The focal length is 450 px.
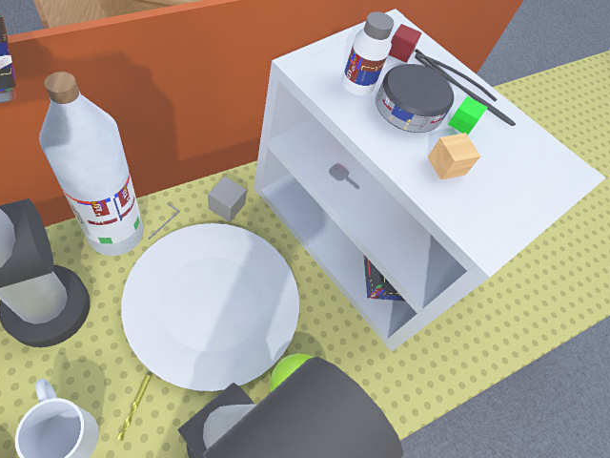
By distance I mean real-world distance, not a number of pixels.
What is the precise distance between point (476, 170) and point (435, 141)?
5.7 centimetres

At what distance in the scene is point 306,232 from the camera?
0.75 meters

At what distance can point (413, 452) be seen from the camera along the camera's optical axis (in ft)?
4.78

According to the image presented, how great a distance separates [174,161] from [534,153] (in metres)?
0.91

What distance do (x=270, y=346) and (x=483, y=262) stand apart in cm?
32.4

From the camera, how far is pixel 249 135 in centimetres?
127.8

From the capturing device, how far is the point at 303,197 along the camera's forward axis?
78.4 cm

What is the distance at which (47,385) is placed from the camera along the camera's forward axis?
0.54 meters

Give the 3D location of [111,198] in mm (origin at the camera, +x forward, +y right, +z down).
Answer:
(566, -252, -39)

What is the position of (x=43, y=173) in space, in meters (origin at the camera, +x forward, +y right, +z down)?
(1.004, -0.614, -0.131)

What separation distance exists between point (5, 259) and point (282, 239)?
42.0 cm

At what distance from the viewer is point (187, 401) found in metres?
0.60

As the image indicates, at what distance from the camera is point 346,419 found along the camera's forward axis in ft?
0.70

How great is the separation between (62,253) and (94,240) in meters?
0.07

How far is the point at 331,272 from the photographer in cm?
72.0

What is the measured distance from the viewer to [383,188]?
65.7 centimetres

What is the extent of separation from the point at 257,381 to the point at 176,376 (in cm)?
11.4

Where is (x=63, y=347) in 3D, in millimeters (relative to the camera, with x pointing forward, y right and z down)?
(602, -339, 166)
